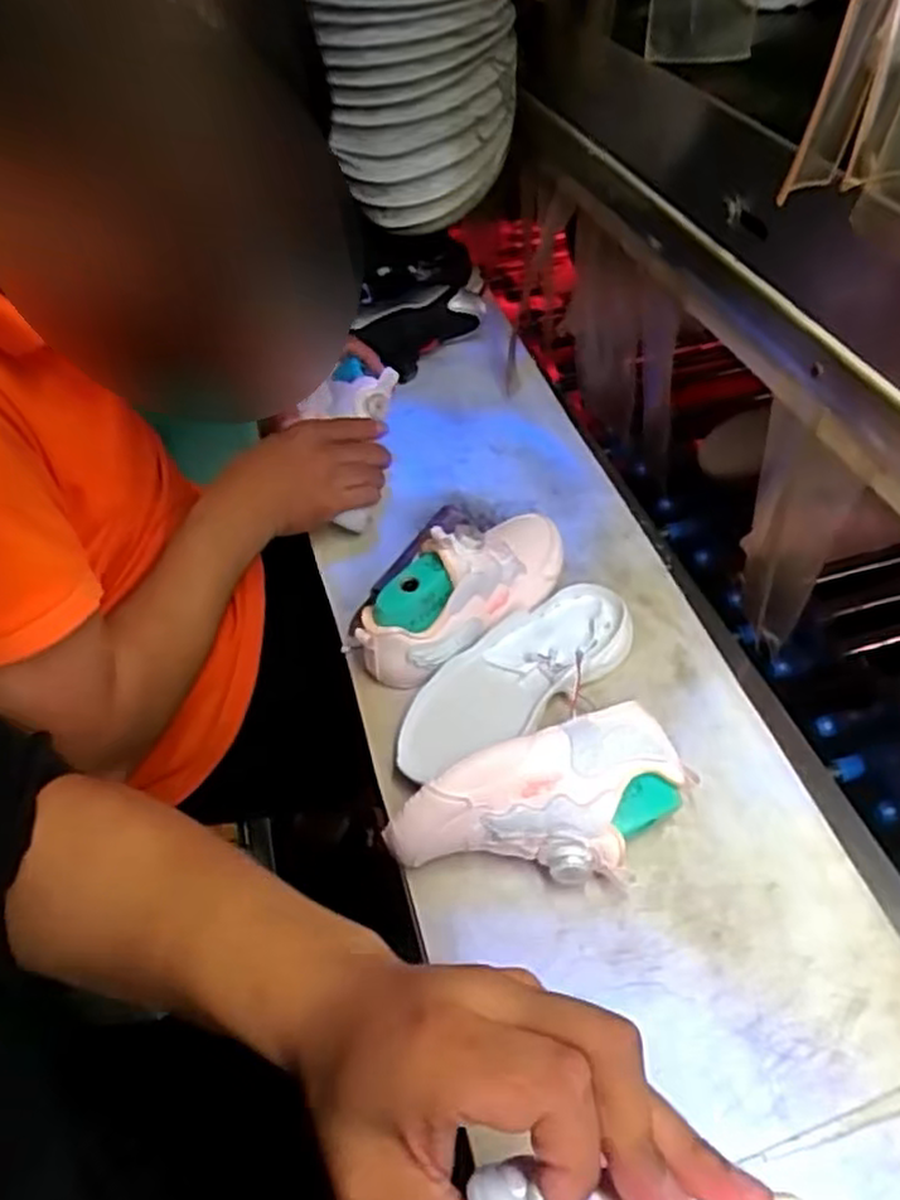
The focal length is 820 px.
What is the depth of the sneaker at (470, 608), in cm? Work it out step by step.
Edges: (360, 653), (552, 521)
True size across the view ≈ 18.0 cm
Apparent size = sqrt((552 - 360)^2 + (653 - 521)^2) = 233 px
Depth = focal length * true size / apparent size = 820 * 18.0 / 233 = 63.3 cm
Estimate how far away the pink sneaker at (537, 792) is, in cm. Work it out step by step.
Edges: (403, 865), (682, 764)
True size across the view ≈ 18.1 cm
Apparent size = sqrt((682 - 403)^2 + (865 - 764)^2) = 297 px
Depth = focal length * true size / apparent size = 820 * 18.1 / 297 = 50.0 cm
